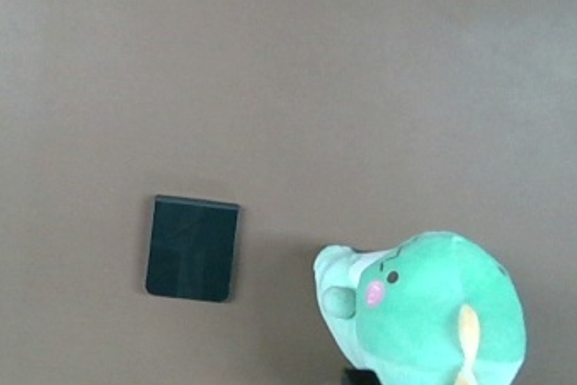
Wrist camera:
check: width of the black phone at <193, 247> < 15 cm?
Answer:
yes
closest to cam between the green plush toy at <428, 329> and the black phone at <193, 247>? Tell me briefly.
Answer:
That's the green plush toy.
